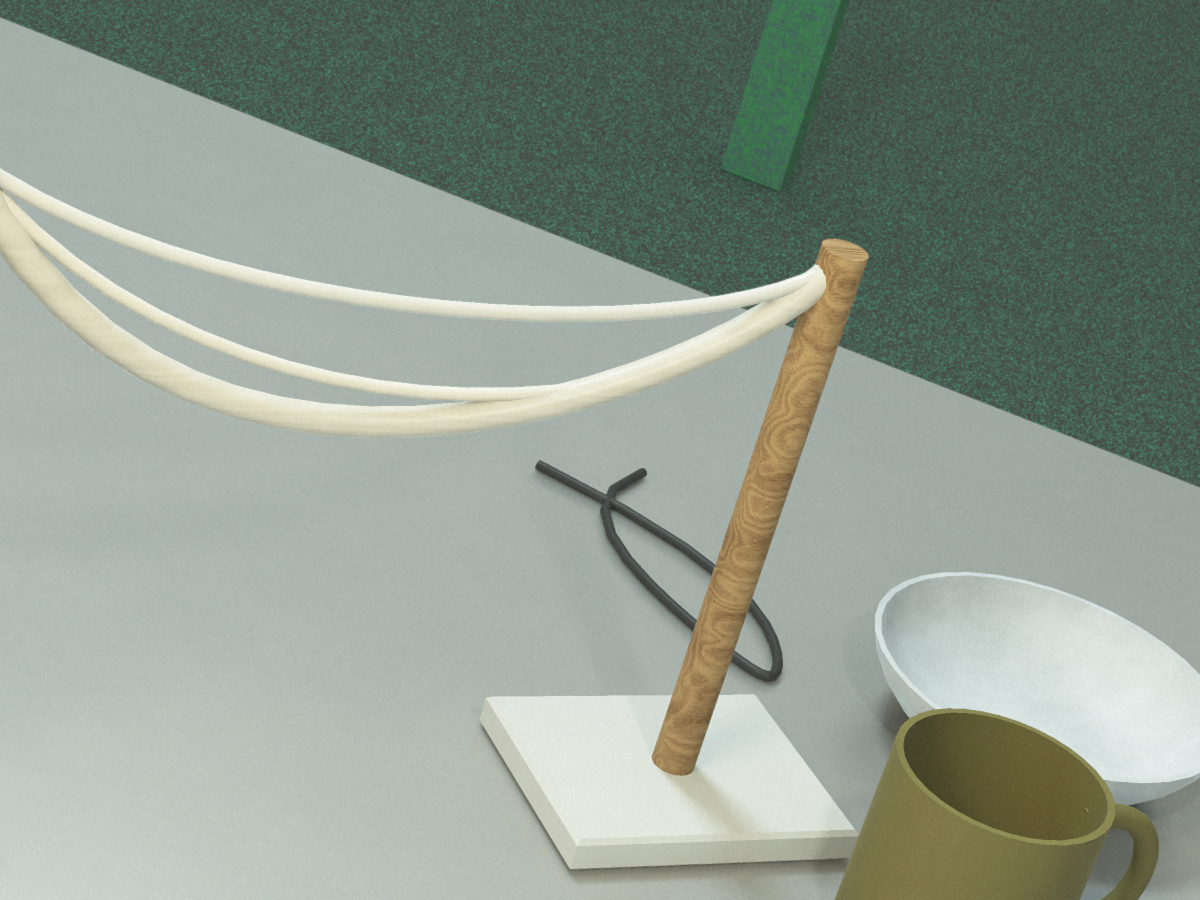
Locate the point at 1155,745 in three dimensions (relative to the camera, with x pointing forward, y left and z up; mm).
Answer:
(1290, -252, -134)

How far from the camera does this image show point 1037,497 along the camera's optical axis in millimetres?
1525

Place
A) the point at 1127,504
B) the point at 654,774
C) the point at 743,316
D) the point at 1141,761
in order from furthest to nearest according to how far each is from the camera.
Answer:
the point at 1127,504 → the point at 1141,761 → the point at 654,774 → the point at 743,316

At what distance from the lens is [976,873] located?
41.28 inches

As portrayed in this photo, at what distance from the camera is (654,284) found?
1.641 metres

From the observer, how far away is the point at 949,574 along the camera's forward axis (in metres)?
1.324

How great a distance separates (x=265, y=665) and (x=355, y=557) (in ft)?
0.361

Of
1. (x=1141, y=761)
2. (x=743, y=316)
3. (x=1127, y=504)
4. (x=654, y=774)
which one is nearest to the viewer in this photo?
(x=743, y=316)

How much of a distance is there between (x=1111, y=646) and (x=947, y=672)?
82mm

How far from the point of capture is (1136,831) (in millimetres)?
1105

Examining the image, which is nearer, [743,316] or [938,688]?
[743,316]

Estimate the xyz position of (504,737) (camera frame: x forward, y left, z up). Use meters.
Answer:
(1.158, 0.039, -0.117)

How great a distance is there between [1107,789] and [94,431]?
50.1 centimetres

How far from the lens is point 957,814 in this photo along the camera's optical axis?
1045 millimetres

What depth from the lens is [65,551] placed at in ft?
3.978

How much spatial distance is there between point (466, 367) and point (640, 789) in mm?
390

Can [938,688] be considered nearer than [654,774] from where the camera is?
No

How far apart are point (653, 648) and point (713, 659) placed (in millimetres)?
142

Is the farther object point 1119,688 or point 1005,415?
point 1005,415

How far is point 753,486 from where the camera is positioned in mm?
1100

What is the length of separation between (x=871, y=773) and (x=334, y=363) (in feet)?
1.234

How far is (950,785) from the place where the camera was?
1.129 m

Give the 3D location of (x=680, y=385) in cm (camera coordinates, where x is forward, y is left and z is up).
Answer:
(152.8, -4.3, 3.5)
